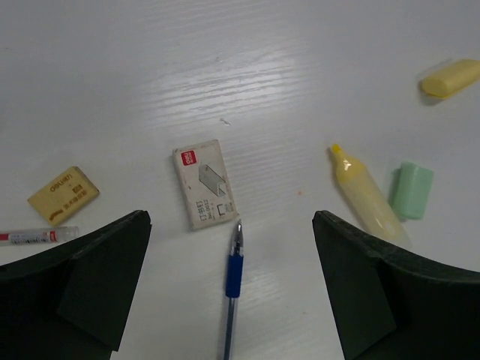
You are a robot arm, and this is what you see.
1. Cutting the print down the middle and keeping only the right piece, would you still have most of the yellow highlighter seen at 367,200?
Yes
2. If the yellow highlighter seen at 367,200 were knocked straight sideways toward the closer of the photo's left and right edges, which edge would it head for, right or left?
Right
